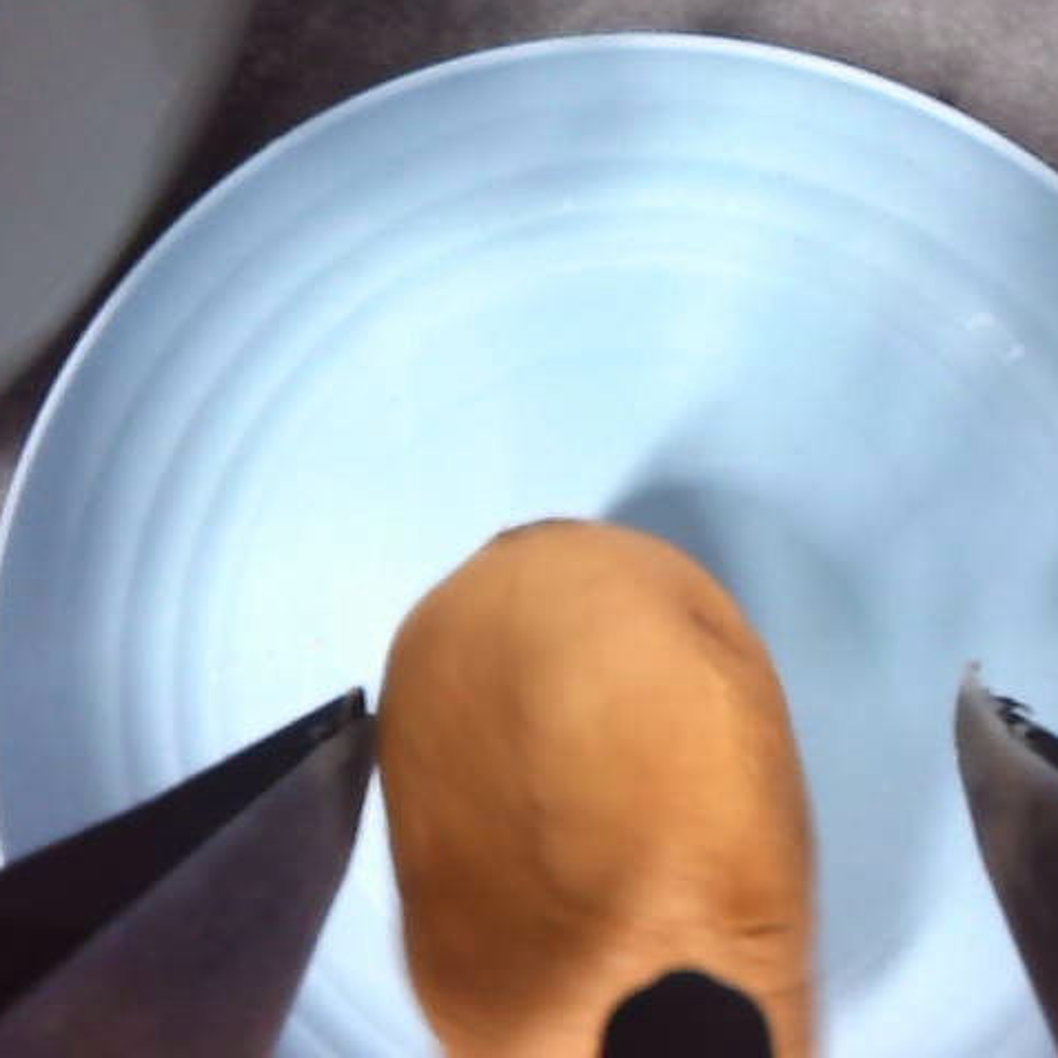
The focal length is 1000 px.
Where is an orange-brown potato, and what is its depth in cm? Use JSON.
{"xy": [595, 790], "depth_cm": 11.1}
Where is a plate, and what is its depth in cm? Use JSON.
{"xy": [728, 298], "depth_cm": 16.5}
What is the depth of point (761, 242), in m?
0.16
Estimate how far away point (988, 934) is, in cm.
10.4
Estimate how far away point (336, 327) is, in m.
0.17
